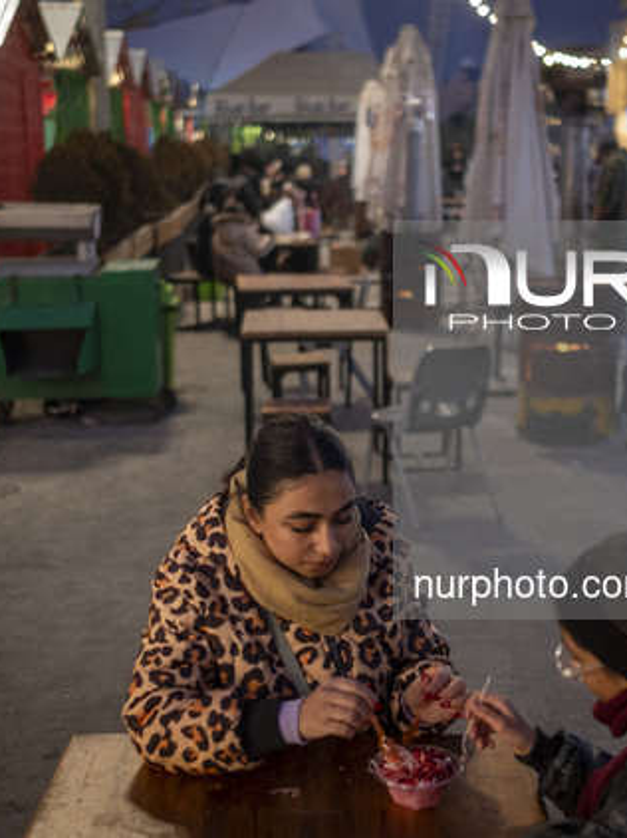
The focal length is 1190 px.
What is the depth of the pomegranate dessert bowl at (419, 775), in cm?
236.3
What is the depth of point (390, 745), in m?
2.439
